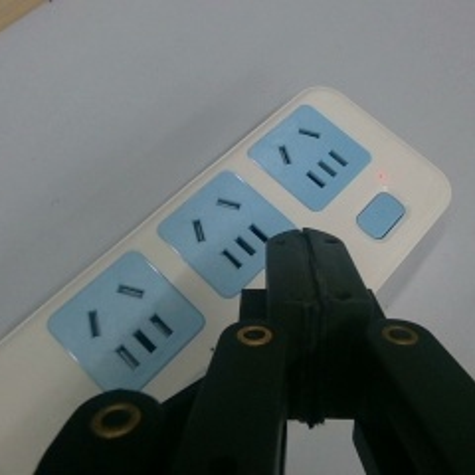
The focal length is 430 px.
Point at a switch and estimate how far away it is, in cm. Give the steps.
Pixel: (382, 214)
Endpoints: (370, 204), (393, 228)
Apparent size = sqrt((393 - 370)^2 + (228 - 204)^2) = 33 px
Actual size: about 1.2 cm
Depth = focal length * actual size / apparent size = 430 * 1.2 / 33 = 15.6 cm
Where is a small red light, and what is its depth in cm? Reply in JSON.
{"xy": [382, 189], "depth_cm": 15.4}
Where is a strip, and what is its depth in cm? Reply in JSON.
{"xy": [90, 287], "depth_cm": 12.9}
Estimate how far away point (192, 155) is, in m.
0.19
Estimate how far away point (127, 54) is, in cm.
20.4
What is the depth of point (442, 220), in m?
0.18
